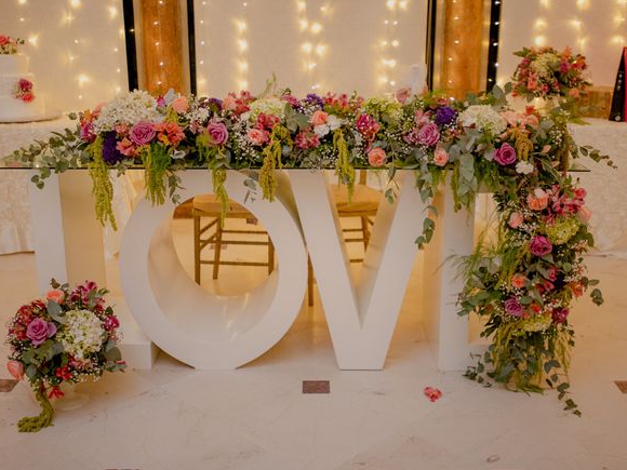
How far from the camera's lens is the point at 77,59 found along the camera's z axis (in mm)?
5687

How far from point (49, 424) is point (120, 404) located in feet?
0.92

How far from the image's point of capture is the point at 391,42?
230 inches

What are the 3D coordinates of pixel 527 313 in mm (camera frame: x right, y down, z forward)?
(826, 305, 2987)

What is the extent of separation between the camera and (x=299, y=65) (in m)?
5.89

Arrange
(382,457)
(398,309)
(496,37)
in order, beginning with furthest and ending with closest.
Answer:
(496,37) > (398,309) > (382,457)

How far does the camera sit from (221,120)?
9.90 ft

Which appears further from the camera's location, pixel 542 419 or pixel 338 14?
pixel 338 14

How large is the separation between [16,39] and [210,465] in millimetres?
3892

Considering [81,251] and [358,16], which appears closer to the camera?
[81,251]

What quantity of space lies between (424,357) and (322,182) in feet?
3.15

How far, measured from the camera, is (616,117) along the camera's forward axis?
16.3 feet

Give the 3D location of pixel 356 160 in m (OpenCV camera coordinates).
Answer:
(0.17, -0.29, 3.03)

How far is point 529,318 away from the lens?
301 cm

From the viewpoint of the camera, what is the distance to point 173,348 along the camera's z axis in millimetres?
3350

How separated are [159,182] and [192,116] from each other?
0.29 metres

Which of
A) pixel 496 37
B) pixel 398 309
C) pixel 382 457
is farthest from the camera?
pixel 496 37

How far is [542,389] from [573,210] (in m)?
0.78

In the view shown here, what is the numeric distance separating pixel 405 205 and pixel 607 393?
113cm

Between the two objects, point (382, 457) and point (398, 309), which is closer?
point (382, 457)

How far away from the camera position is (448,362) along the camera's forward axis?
3.37 metres

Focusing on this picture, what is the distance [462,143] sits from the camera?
2.92 m

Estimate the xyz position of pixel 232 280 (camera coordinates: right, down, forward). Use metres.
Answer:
(-0.47, 0.27, 4.52)
